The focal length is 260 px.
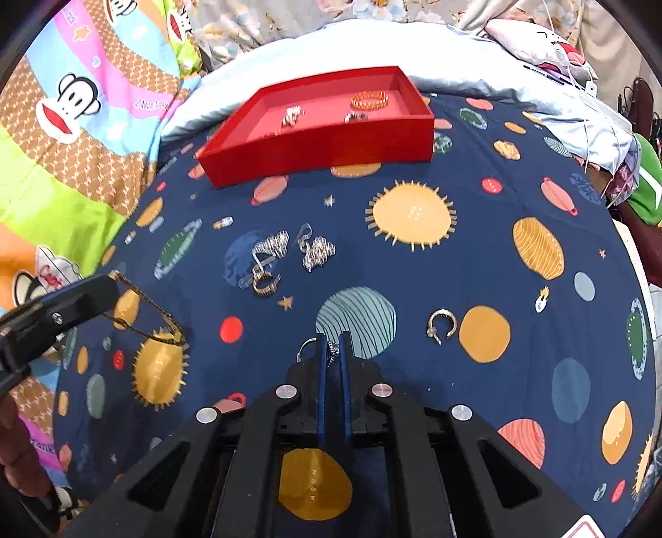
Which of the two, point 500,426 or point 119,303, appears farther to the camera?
point 119,303

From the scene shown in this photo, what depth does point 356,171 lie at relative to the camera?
22.6 cm

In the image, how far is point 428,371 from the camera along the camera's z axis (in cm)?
13.0

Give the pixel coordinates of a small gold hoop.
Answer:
(265, 284)

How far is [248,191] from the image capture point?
0.246 metres

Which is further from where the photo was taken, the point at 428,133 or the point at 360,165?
the point at 360,165

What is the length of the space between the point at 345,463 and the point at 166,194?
385 mm

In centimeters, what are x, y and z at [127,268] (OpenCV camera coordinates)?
(-24.8, -1.3, 23.7)

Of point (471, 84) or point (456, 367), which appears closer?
point (456, 367)

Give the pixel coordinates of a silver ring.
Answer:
[308, 346]

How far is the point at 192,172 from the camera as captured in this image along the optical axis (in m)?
0.315

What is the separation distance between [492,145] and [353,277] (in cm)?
23.4

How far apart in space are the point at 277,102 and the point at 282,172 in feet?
0.780

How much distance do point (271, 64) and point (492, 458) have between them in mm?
827

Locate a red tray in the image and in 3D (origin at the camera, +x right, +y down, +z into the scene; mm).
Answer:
(323,149), at (-9, -120, 218)

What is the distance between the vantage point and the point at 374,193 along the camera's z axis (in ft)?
0.675

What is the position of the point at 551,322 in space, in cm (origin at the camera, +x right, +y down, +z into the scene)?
(14.6, 2.9, 12.2)

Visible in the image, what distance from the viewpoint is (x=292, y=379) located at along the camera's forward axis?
8.8cm

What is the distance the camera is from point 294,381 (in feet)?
0.286

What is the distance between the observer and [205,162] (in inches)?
9.07
